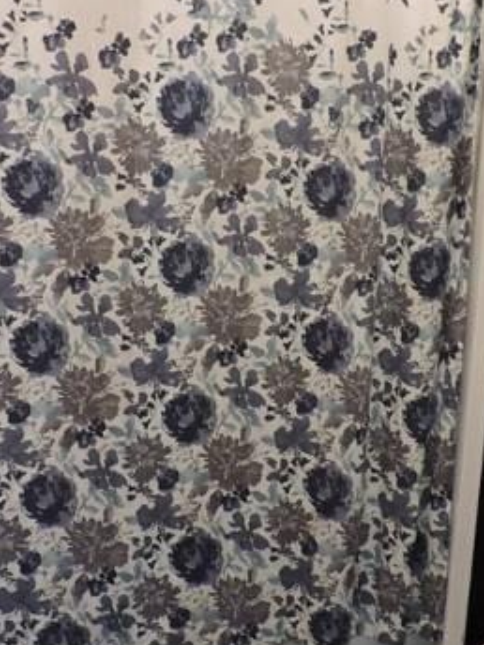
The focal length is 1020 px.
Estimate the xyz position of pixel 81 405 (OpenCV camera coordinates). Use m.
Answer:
(-0.33, 0.17, 2.09)

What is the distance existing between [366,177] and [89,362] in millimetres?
690

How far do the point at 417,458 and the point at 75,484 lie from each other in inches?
29.1

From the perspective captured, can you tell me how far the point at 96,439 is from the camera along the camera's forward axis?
212 cm

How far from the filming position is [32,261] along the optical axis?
79.0 inches

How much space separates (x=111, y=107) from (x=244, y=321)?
0.51m

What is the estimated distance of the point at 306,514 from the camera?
2246 mm

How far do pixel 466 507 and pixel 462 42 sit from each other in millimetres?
969

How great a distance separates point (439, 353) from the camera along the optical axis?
2.20m

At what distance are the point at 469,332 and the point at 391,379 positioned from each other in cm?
20

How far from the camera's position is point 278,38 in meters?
2.02

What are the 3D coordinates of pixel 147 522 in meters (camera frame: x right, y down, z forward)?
(-0.20, 0.43, 2.19)

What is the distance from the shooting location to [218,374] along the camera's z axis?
2.14 metres

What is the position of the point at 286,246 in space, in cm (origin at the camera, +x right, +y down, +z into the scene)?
(9, -16, 211)

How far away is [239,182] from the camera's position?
2067mm

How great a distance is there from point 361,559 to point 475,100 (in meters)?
1.04

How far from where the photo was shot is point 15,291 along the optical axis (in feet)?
6.60

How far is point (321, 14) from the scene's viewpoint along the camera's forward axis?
203cm
